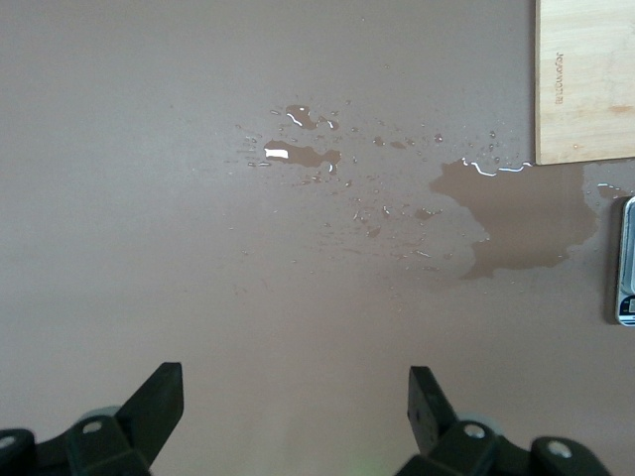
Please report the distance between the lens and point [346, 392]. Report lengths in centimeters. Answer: Approximately 65.5cm.
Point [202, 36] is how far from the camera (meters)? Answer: It's roughly 0.569m from the lens.
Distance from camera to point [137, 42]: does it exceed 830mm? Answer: No.
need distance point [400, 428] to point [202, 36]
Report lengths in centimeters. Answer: 71.0cm
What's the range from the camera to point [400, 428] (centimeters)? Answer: Estimated at 66.1cm.
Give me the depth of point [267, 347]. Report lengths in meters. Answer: 0.648m or so.
